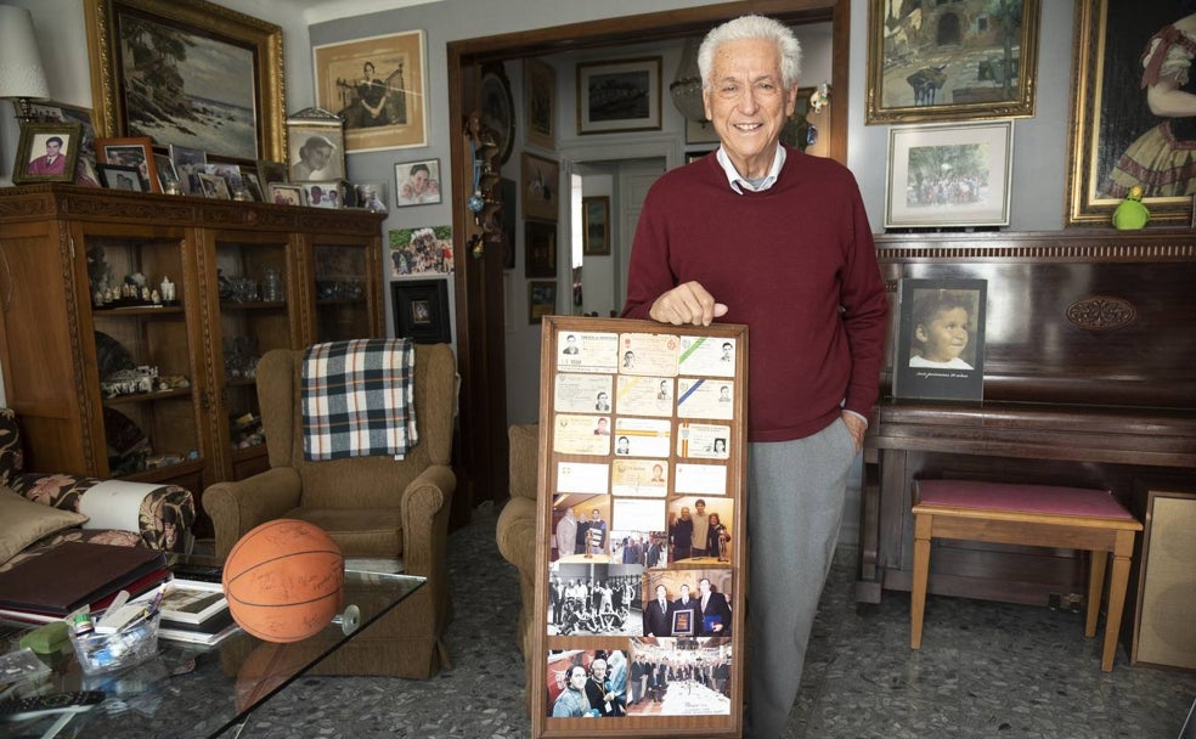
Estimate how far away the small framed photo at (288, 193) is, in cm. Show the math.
Edges: (268, 193), (301, 194)
True size ≈ 16.7 cm
Size in pixels = √((301 − 268)² + (194 − 193)²) = 33 px
Focal length ≈ 750 px
Distance = focal length × true size / size in pixels = 750 × 16.7 / 33 = 379.5 cm
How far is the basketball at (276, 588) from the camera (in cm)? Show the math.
Edges: (283, 518), (283, 643)
True size ≈ 24.4 cm
Size in pixels = 643 − 518 = 125 px
Distance = focal length × true size / size in pixels = 750 × 24.4 / 125 = 146.4 cm
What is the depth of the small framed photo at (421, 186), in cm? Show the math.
Edges: (418, 160), (418, 206)
True size ≈ 24.4 cm
Size in pixels = 206 − 160 = 46 px
Distance = focal length × true size / size in pixels = 750 × 24.4 / 46 = 397.8 cm
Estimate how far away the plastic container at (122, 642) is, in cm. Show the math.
Edges: (77, 660), (159, 637)
True size ≈ 16.4 cm
Size in pixels = √((159 − 77)² + (660 − 637)²) = 85 px
Distance = focal length × true size / size in pixels = 750 × 16.4 / 85 = 144.7 cm
